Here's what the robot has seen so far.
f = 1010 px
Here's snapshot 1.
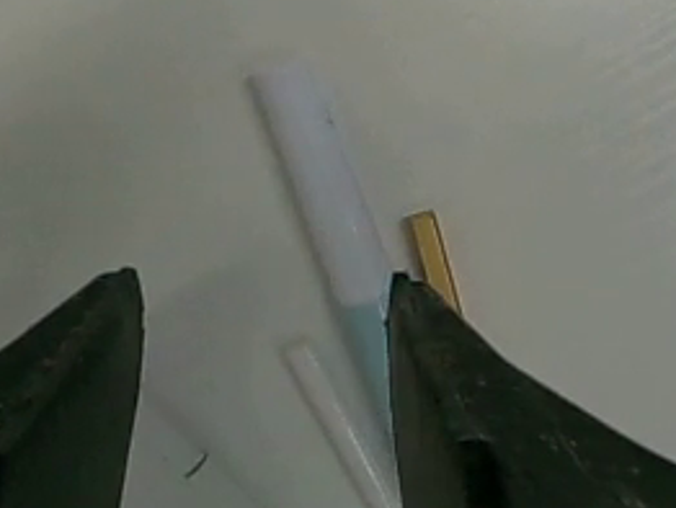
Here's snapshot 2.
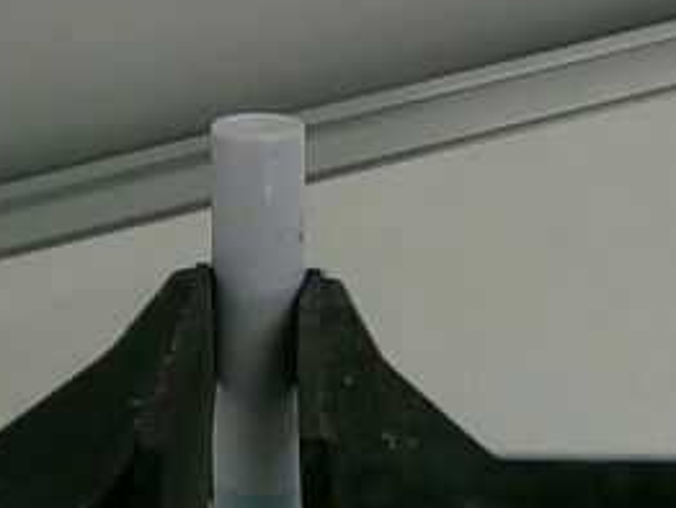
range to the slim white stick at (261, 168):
0.136 m
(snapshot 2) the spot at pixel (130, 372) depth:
0.104 m
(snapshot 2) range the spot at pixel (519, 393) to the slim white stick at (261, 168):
0.377 m
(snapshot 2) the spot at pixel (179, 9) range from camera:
0.493 m
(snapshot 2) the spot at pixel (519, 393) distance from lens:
0.493 m
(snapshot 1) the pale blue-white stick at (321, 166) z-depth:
0.228 m
